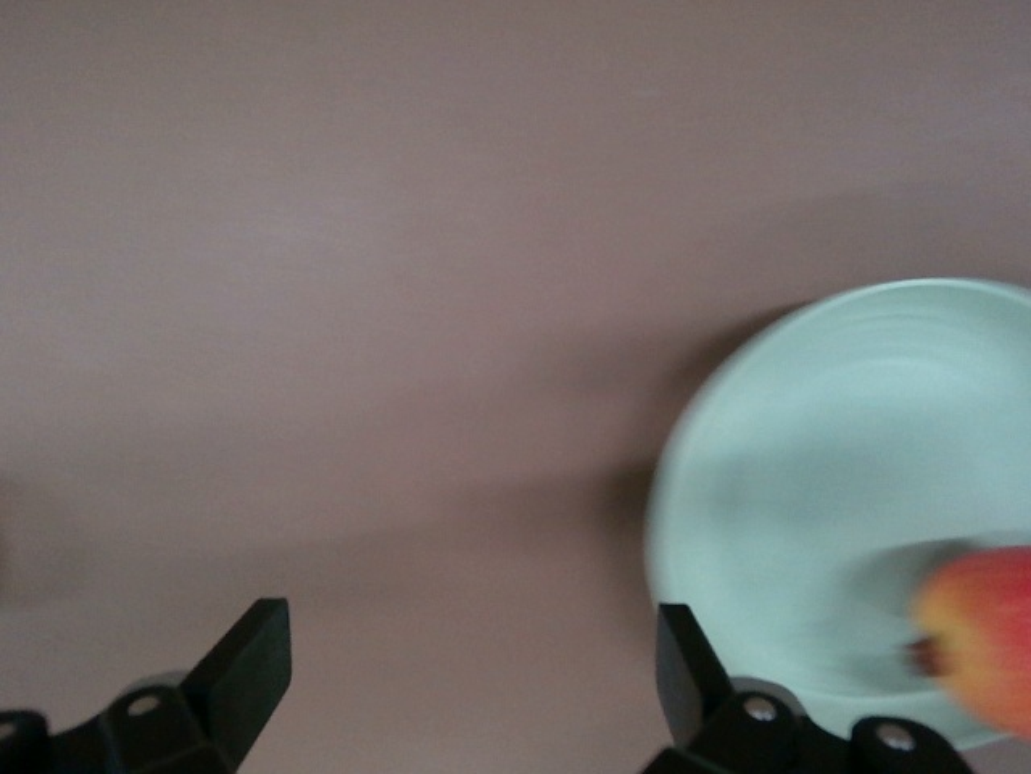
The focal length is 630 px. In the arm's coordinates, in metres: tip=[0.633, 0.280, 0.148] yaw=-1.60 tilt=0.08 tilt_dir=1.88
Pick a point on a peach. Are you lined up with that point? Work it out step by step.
Peach: at (972, 608)
Spot straight below the gripper: (518, 465)
Offset right in the image: about 0.197 m
Offset up in the image: about -0.050 m
Image right, in the arm's axes = (cos(yaw), sin(yaw)) = (cos(-1.60), sin(-1.60)) = (-0.029, -1.000)
Image up, in the arm's axes = (-sin(yaw), cos(yaw)) = (1.000, -0.029)
Move = offset right * image right + offset up * image up = 0.197 * (-0.029, -1.000) + (-0.050) * (1.000, -0.029) = (-0.056, -0.196) m
Goal = tip + move = (0.633, 0.280) + (-0.056, -0.196) = (0.577, 0.084) m
Length of the move = sqrt((-0.056)^2 + (-0.196)^2) = 0.204 m
Lined up (within 0.02 m)? 0.204 >= 0.02, so no
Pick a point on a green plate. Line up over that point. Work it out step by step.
Green plate: at (854, 452)
Spot straight below the gripper: (518, 465)
Offset right in the image: about 0.162 m
Offset up in the image: about 0.009 m
Image right, in the arm's axes = (cos(yaw), sin(yaw)) = (cos(-1.60), sin(-1.60)) = (-0.029, -1.000)
Image up, in the arm's axes = (-sin(yaw), cos(yaw)) = (1.000, -0.029)
Move = offset right * image right + offset up * image up = 0.162 * (-0.029, -1.000) + 0.009 * (1.000, -0.029) = (0.004, -0.162) m
Goal = tip + move = (0.633, 0.280) + (0.004, -0.162) = (0.637, 0.118) m
Length of the move = sqrt(0.004^2 + (-0.162)^2) = 0.162 m
Lined up before the move (within 0.02 m)? 0.162 >= 0.02, so no
